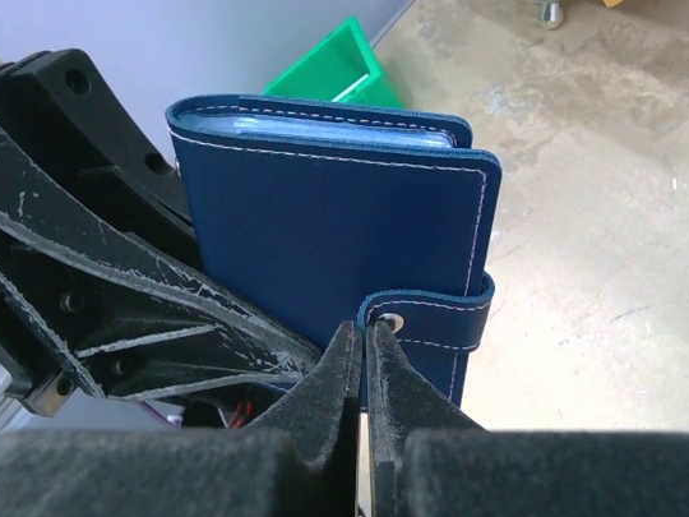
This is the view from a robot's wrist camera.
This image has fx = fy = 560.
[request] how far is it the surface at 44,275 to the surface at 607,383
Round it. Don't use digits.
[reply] Fifteen inches
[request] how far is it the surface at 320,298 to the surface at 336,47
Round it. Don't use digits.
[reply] Twenty-two inches
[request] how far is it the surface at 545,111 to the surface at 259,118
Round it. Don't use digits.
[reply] Eighteen inches
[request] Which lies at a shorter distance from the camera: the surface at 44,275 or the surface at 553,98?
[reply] The surface at 44,275
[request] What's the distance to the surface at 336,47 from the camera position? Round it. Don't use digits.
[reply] Twenty-six inches
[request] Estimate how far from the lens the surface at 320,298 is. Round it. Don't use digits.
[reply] Six inches
